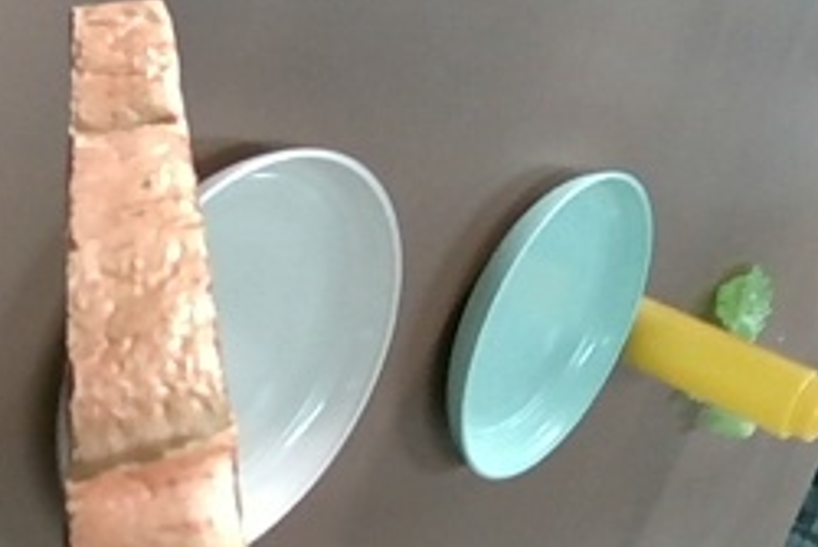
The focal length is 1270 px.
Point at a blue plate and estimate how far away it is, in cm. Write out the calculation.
Pixel: (561, 286)
Endpoints: (475, 465), (620, 175)
Apparent size = √((620 - 475)² + (465 - 175)²) = 324 px
Actual size ≈ 19.3 cm
Distance from the camera = focal length · actual size / apparent size = 1270 · 19.3 / 324 = 75.7 cm
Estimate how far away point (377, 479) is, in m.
0.720
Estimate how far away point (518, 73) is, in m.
0.666
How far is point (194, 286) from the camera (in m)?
0.148
